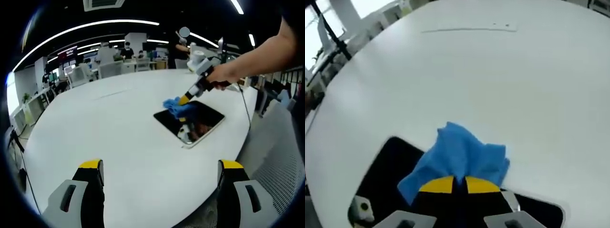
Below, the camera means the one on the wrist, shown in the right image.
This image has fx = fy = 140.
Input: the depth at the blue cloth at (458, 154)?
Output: The camera sees the blue cloth at (458, 154) at a depth of 11.7 centimeters.
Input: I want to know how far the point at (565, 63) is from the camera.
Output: The estimated depth of the point at (565, 63) from the camera is 18.3 centimeters.
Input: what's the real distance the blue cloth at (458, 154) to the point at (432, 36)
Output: As the crow flies, the blue cloth at (458, 154) to the point at (432, 36) is 35.2 centimeters.
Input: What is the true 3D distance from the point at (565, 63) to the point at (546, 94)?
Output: The Euclidean distance from the point at (565, 63) to the point at (546, 94) measures 9.7 centimeters.
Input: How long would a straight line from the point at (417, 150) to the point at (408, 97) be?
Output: The Euclidean distance from the point at (417, 150) to the point at (408, 97) measures 10.3 centimeters.
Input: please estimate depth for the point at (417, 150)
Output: The point at (417, 150) has a depth from the camera of 16.0 centimeters.
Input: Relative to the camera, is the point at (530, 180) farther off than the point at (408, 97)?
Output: No
